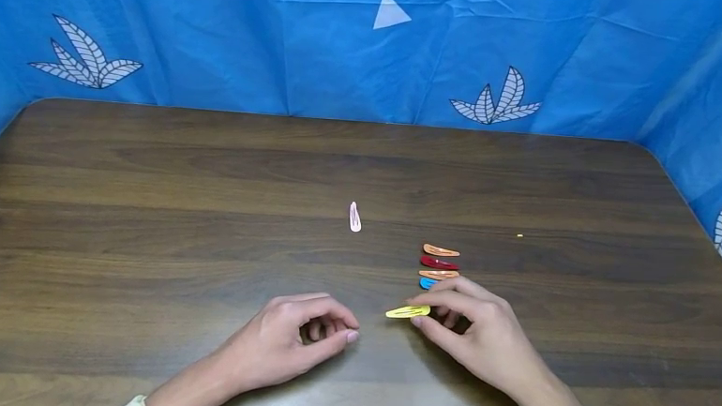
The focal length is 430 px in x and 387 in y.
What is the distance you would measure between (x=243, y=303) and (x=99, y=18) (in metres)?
0.443

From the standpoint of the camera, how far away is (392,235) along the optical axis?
0.559 meters

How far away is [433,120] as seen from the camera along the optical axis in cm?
70.1

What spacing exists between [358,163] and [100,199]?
340mm

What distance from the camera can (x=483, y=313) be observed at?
42.2 centimetres

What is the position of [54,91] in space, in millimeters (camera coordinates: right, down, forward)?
(-463, -186, 638)

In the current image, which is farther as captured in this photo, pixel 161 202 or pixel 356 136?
pixel 356 136

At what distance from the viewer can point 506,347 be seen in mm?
410

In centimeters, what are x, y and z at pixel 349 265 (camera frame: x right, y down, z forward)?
(-1.3, 8.2, 52.7)

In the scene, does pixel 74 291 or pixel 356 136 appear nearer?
pixel 74 291

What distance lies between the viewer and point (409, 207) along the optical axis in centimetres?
58.6

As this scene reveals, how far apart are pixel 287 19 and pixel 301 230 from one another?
0.291m

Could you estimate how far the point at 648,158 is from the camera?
708 mm

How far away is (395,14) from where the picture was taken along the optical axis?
528 mm

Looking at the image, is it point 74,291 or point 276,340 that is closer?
point 276,340

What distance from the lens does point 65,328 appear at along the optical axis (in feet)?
1.447

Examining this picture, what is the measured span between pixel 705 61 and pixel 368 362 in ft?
2.190

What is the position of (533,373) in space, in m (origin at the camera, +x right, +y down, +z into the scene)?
(0.156, 0.170, 0.403)

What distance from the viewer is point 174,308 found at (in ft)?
1.544

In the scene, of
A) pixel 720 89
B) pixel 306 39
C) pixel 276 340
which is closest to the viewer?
pixel 276 340

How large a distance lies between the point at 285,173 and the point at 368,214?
133 mm

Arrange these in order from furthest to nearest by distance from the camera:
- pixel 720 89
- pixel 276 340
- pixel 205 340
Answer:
pixel 720 89, pixel 205 340, pixel 276 340

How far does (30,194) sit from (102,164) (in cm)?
8.8
